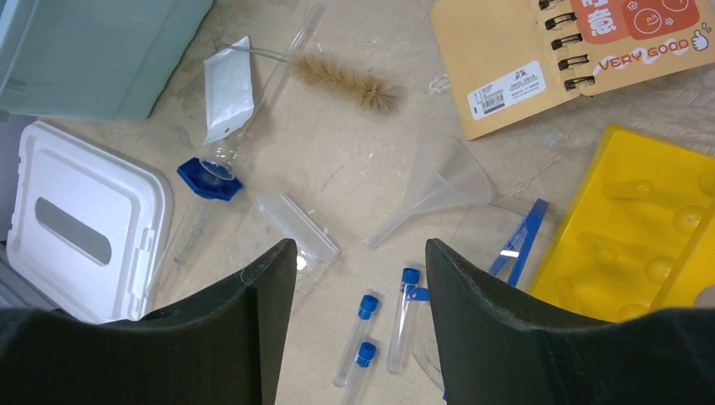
**Which way should the brown notebook slide to reach the farther side edge of the photo, right or left?**
Left

**In this photo, which edge of the blue cap near x=368, y=304 faces toward the brown notebook: right or left?**
Right

**If this photo were flipped upside down, would the blue cap near x=368, y=304 appear below the brown notebook?**
No

